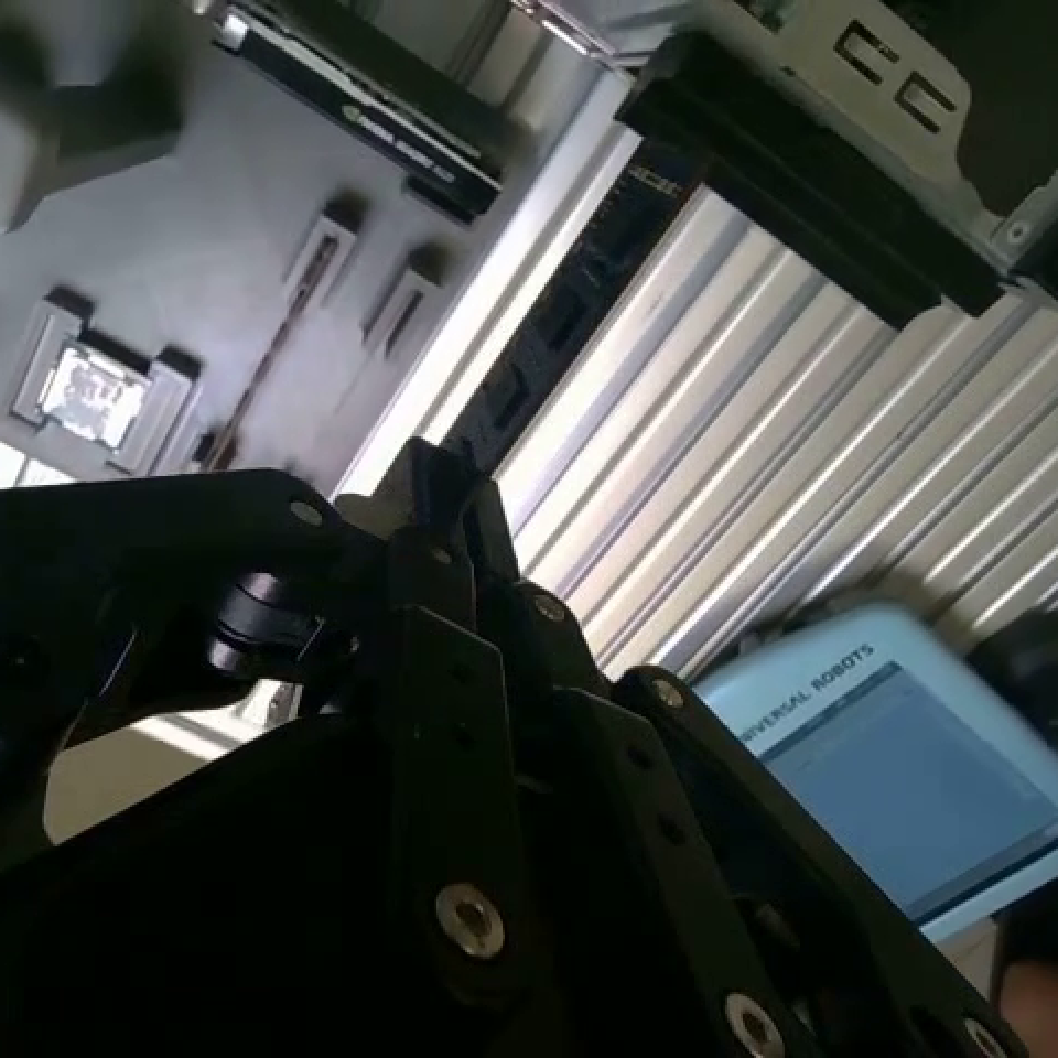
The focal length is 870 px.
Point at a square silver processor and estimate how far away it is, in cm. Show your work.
Position in the image: (91, 395)
Opposite edges: (51, 376), (136, 418)
Apparent size = sqrt((136 - 51)**2 + (418 - 376)**2) = 95 px
Physical size ~ 3.6 cm
Distance from the camera = focal length * physical size / apparent size = 870 * 3.6 / 95 = 33.0 cm
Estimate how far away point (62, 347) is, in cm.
33.9
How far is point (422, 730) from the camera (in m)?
0.078
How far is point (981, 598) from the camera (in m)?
0.409
